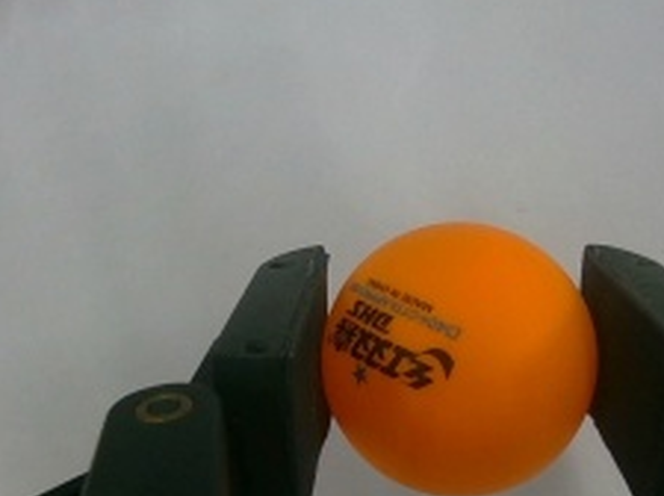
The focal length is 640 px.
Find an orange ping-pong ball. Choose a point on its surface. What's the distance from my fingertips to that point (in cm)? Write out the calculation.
Where the fingertips would meet: at (459, 350), depth: about 11.2 cm
Orange ping-pong ball: at (458, 358), depth: about 8.7 cm
Forward = object depth - fingertip depth = 8.7 - 11.2 = -2.5 cm
Right of the fingertips: about -0.2 cm
Down from the fingertips: about 0.0 cm
Total distance = sqrt(forward^2 + right^2 + down^2) = sqrt((-2.5)^2 + (-0.2)^2 + 0.0^2) = 2.5 cm
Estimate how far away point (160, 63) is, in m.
0.16
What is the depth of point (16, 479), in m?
0.15
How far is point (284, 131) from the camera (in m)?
0.16
